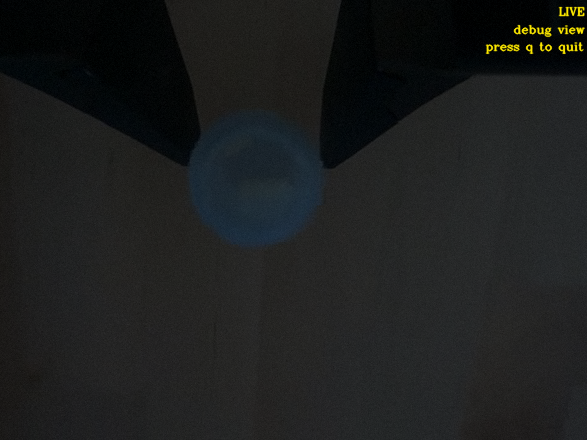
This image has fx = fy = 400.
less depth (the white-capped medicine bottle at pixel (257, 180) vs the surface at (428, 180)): white-capped medicine bottle at pixel (257, 180)
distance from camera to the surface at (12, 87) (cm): 13.8
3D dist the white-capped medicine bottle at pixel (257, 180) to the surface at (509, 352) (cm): 14.3
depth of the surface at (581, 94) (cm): 15.0
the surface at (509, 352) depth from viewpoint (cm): 17.2
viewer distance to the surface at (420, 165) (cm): 15.2
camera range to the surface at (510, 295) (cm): 16.6
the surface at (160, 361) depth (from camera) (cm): 16.4
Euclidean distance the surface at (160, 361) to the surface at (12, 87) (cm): 11.7
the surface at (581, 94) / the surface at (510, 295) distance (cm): 8.4
